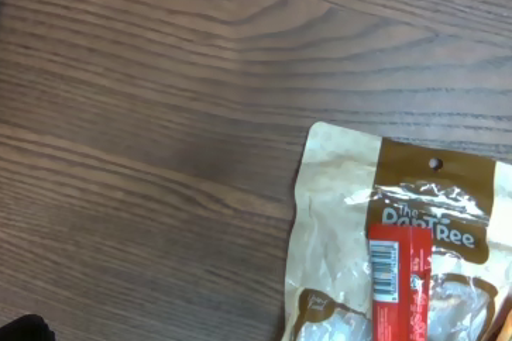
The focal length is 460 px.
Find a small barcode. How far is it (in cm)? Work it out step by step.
Pixel: (385, 248)
Edge pixels: (384, 241), (384, 300)
Span in pixels = 300 - 241 = 59 px
Actual span ≈ 3.2 cm
Distance from the camera = focal length * actual span / span in pixels = 460 * 3.2 / 59 = 24.9 cm
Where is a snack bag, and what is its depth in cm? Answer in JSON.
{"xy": [373, 181], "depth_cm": 26.5}
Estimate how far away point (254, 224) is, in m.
0.287
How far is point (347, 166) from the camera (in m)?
0.270
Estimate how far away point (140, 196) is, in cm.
29.1
